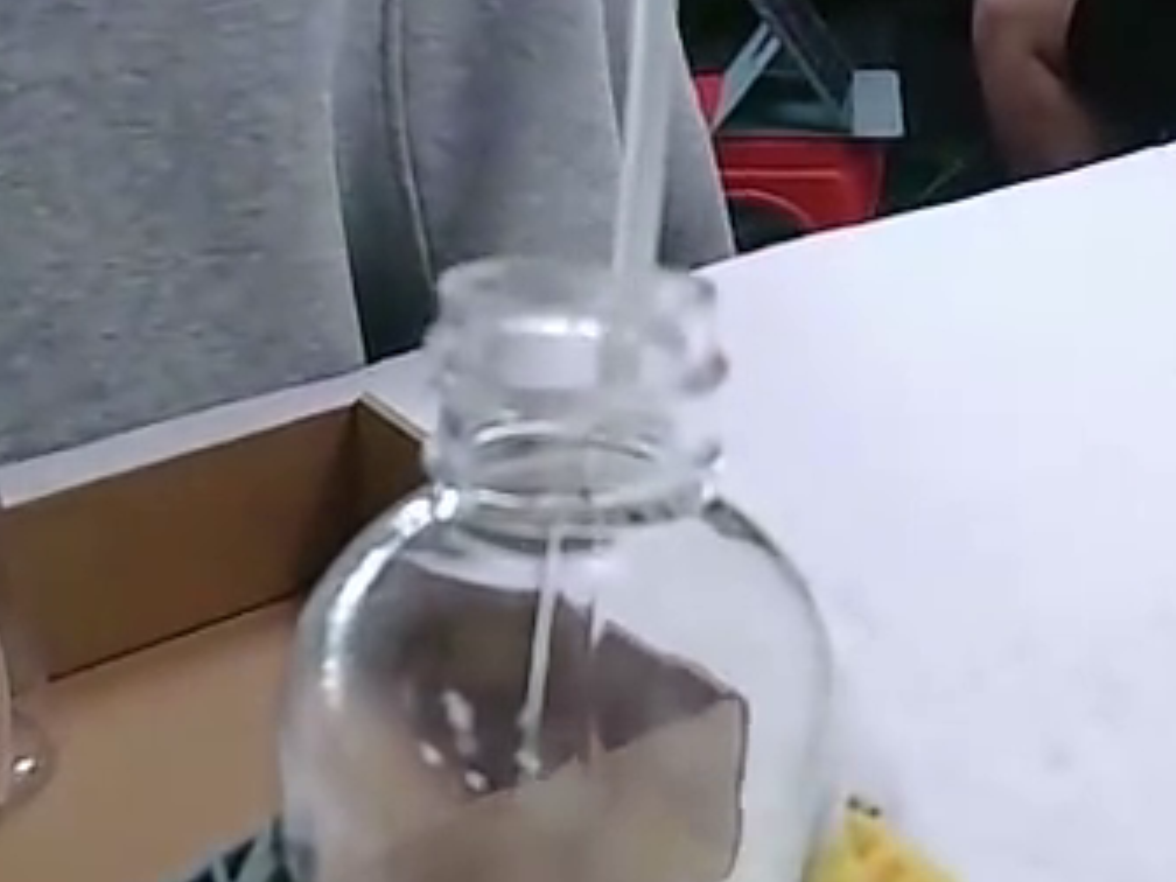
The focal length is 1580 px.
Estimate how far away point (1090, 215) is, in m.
0.685
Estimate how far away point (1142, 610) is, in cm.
43.3
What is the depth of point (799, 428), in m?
0.540
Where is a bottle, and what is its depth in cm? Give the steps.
Pixel: (554, 740)
Opposite edges: (288, 829), (827, 829)
Size in pixels = 827 - 288 = 539 px
True size ≈ 3.9 cm
Distance from the camera = focal length * true size / size in pixels = 1580 * 3.9 / 539 = 11.4 cm
